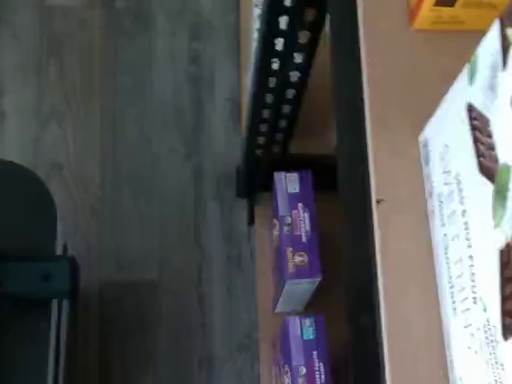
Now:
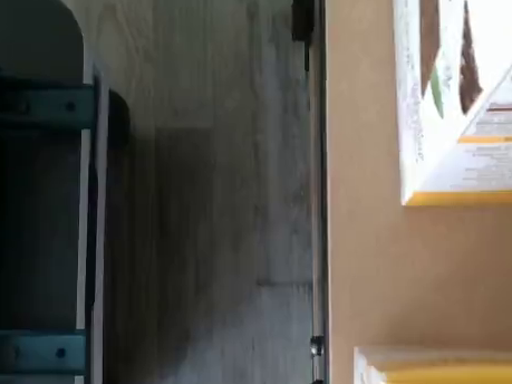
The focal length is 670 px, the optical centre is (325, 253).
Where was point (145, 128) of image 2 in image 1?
[89, 282]
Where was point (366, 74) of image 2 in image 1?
[415, 295]
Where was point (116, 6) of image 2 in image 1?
[63, 164]
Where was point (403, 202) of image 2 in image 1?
out of view
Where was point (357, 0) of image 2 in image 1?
[402, 234]
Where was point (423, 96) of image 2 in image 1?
[505, 340]
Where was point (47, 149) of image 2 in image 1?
[16, 317]
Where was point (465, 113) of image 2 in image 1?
out of view
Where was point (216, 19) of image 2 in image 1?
[163, 178]
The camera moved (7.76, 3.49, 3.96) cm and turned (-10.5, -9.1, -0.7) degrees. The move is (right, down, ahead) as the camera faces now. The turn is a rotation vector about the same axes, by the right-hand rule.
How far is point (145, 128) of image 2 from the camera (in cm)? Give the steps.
Same point in image 1: (89, 282)
Lens distortion: small
With the camera's turn undone = (89, 282) rotated by (10.5, 9.1, 0.7) degrees = (202, 158)
Disparity in x = 202 - 145 = 57 px
Pixels from centre = 202 - 325 = -123 px
Depth = (focal length * move right - pixels from centre * move ahead) / disparity = (670 * 7.76 - (-123) * 3.96) / 57 = (5199.2 - (-487.08)) / 57 = 5686.28 / 57 = 99.8 cm
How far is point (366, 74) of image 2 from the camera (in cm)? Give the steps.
Same point in image 1: (415, 295)
Lens distortion: small
With the camera's turn undone = (415, 295) rotated by (10.5, 9.1, 0.7) degrees = (528, 173)
Disparity in x = 528 - 366 = 162 px
Pixels from centre = 528 - 325 = 203 px
Depth = (focal length * move right - pixels from centre * move ahead) / disparity = (670 * 7.76 - 203 * 3.96) / 162 = (5199.2 - 803.88) / 162 = 4395.32 / 162 = 27.1 cm
